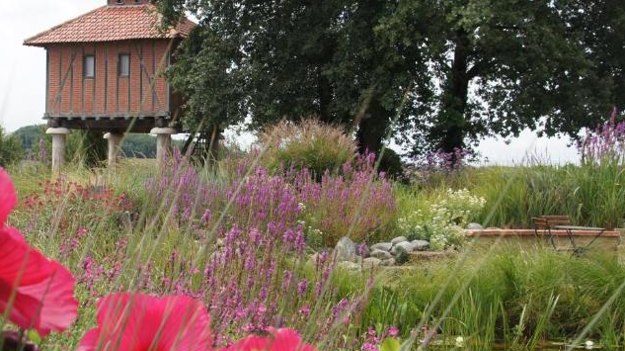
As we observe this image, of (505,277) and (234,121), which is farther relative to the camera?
(234,121)

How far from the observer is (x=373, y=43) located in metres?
18.4

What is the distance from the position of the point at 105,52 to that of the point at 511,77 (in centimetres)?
1071

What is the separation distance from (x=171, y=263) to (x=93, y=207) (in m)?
2.71

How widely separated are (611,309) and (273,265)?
346cm

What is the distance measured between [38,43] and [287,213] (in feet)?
57.9

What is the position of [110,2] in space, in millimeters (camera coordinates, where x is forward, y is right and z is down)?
(24576, -6350, -5431)

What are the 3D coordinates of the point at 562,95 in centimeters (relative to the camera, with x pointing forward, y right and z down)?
(1906, 577, -185)

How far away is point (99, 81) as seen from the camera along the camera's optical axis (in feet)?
70.9

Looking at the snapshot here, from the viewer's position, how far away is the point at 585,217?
967 centimetres

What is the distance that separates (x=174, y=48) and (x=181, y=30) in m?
0.62

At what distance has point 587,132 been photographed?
1502 centimetres

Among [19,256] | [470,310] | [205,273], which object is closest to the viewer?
[19,256]

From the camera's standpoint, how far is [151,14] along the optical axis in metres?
20.7

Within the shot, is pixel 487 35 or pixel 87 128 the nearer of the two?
pixel 487 35

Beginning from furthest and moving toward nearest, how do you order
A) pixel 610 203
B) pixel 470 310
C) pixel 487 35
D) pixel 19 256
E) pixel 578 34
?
1. pixel 578 34
2. pixel 487 35
3. pixel 610 203
4. pixel 470 310
5. pixel 19 256

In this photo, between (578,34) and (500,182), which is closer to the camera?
(500,182)

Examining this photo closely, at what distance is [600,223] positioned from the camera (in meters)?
9.42

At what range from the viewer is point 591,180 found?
384 inches

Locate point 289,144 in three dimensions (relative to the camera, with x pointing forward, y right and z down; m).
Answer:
(10.14, -0.29, -0.39)

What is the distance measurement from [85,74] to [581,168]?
616 inches

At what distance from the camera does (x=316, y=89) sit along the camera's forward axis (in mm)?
19378

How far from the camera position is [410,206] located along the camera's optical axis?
8.92m
